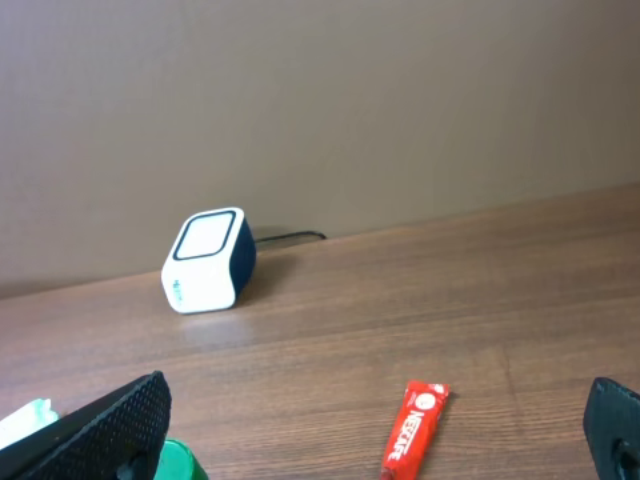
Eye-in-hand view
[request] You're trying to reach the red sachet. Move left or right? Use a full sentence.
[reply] For alignment with the red sachet, the direction of travel is right.
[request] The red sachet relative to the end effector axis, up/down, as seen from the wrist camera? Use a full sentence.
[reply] For the arm to point straight at the red sachet, its up/down shift in the gripper's own frame is 17.2 centimetres down.
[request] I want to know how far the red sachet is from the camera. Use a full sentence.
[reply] Seen from the camera, the red sachet lies at a depth of 32.1 centimetres.
